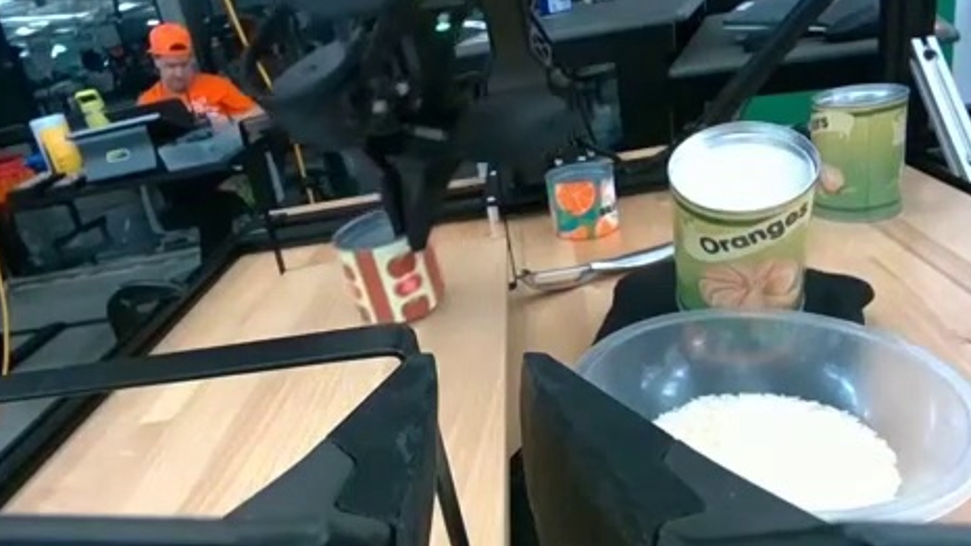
Question: Suppose the left side of the image were blacked out. Would the white-topped can at [747, 163] be hidden?
[a] yes
[b] no
Answer: b

Question: If the red-and-white can at [394, 278] were pushed toward the right edge of the photo, would it get horizontally farther from the white-topped can at [747, 163]?
[a] no
[b] yes
Answer: a

Question: Cropping away the upper part of the picture bit by bit, which of the white-topped can at [747, 163] or the red-and-white can at [394, 278] is the last to remain?
[a] the white-topped can
[b] the red-and-white can
Answer: b

